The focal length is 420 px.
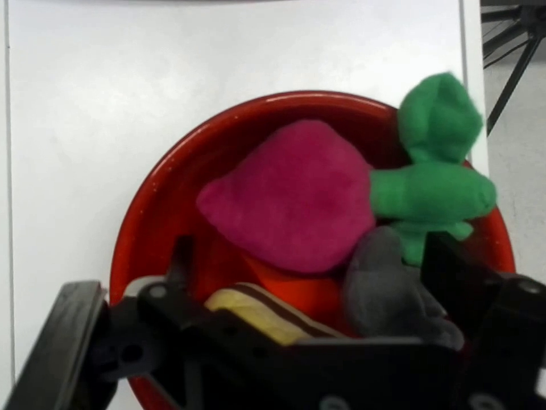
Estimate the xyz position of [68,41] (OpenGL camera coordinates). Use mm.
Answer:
(-106, 85, -208)

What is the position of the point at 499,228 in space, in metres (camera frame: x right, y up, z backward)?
(0.084, -0.009, -0.165)

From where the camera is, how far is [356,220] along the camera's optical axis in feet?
0.526

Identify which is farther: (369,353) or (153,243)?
(153,243)

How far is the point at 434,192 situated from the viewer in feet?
0.506

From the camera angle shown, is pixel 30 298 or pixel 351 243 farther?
pixel 30 298

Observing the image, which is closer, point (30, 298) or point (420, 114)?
point (420, 114)

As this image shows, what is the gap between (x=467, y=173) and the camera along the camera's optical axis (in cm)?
15.6

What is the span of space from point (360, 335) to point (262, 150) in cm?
7.9

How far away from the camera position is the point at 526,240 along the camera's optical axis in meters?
1.132

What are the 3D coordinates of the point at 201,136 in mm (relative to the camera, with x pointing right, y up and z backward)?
(-29, 27, -165)

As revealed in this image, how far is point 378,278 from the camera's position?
0.495ft

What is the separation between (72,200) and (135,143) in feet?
0.142

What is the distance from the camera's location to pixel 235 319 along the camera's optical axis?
95 millimetres

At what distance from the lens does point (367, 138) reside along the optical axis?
17.6 cm

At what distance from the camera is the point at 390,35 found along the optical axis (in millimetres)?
227

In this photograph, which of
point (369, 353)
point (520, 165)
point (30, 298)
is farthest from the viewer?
point (520, 165)

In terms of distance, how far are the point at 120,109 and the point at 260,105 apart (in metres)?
0.087

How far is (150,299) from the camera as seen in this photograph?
4.26 inches

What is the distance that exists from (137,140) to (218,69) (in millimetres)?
56

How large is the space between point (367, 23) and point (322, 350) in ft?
0.620

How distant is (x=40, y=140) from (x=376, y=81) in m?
0.178

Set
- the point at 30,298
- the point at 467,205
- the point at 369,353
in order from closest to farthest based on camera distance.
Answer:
1. the point at 369,353
2. the point at 467,205
3. the point at 30,298
